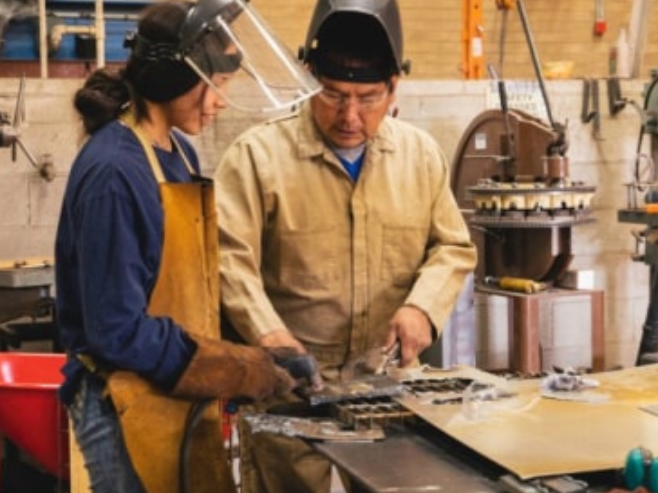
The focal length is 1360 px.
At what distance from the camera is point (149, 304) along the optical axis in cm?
230

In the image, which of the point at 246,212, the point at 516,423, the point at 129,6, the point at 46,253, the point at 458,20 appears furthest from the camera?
the point at 458,20

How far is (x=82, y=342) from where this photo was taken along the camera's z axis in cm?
227

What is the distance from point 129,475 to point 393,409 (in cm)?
46

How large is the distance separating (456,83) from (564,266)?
0.93m

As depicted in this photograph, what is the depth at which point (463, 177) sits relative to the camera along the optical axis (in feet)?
17.9

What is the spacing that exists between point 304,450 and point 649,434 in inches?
32.9

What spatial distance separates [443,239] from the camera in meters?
2.90

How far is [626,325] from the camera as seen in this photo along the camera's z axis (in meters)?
5.88

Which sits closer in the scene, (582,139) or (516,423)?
(516,423)

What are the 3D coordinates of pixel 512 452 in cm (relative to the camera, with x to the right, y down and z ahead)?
(27, 31, 201)

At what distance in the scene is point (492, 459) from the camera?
6.50 ft

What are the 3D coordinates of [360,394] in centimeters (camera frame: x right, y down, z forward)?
(6, 26, 241)

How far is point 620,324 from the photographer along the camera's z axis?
5.87 m

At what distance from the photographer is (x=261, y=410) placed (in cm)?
255

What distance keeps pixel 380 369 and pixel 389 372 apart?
0.03 metres

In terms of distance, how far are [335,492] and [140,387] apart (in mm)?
2468

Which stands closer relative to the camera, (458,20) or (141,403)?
(141,403)

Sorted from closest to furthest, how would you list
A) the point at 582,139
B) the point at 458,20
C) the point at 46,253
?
the point at 46,253, the point at 582,139, the point at 458,20

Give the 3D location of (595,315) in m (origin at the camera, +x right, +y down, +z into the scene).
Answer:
(1.03, 0.26, 5.19)

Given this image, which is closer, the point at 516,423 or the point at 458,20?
the point at 516,423

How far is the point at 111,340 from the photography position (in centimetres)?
216

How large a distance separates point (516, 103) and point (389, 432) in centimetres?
355
